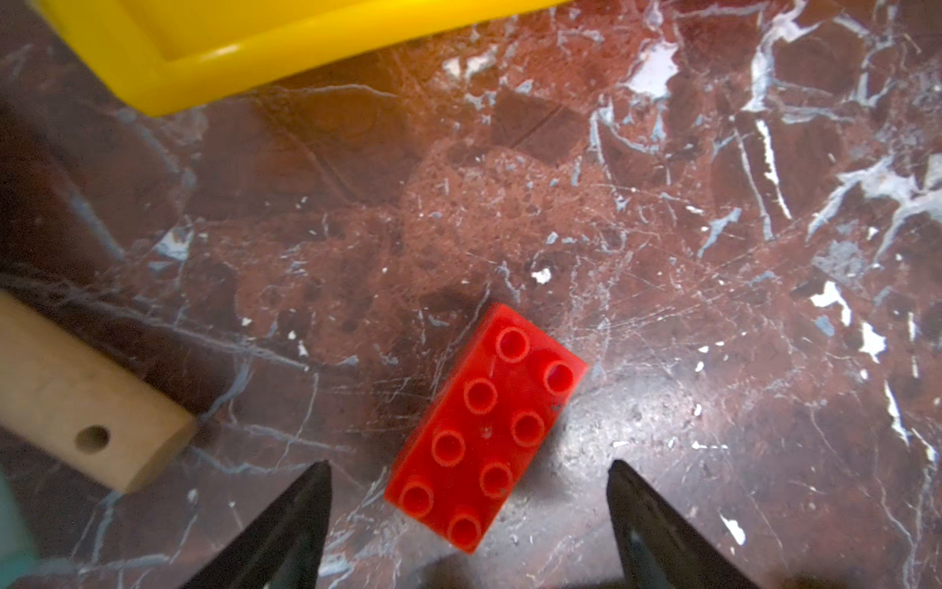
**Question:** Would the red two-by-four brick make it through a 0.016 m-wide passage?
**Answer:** no

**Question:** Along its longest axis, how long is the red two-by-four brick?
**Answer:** 0.063 m

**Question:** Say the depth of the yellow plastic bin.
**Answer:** 0.076 m

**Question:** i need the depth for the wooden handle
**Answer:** 0.088 m

